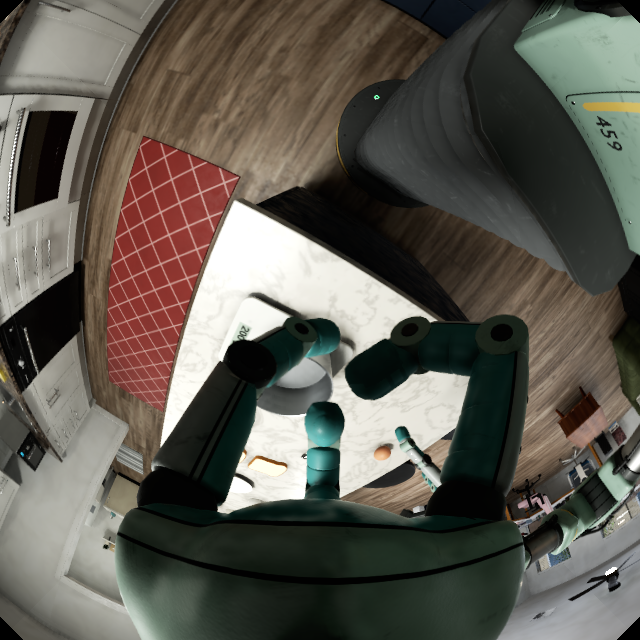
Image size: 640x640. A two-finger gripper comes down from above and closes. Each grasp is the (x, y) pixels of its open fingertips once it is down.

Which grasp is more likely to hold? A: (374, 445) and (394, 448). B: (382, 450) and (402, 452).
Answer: A

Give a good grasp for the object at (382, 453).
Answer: [[366, 452], [396, 446]]

